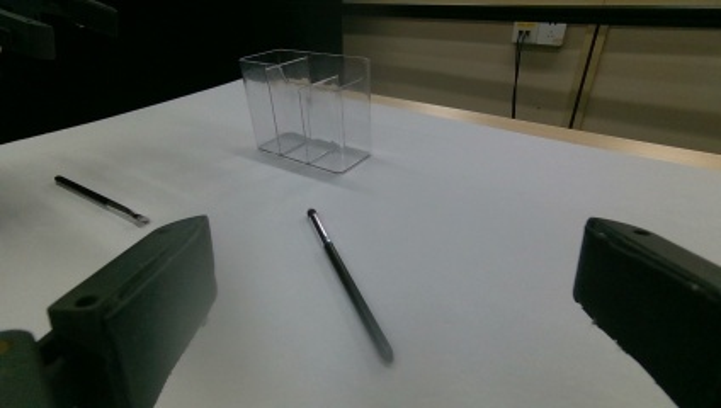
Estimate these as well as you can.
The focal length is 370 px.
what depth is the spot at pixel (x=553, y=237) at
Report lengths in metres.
0.271 m
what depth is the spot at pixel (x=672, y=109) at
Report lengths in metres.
1.197 m
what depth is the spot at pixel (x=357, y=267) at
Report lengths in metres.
0.253 m
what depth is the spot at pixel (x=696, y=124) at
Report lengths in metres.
1.183 m
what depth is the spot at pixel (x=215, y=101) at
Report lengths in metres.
0.601 m
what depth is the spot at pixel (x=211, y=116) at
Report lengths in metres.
0.536 m
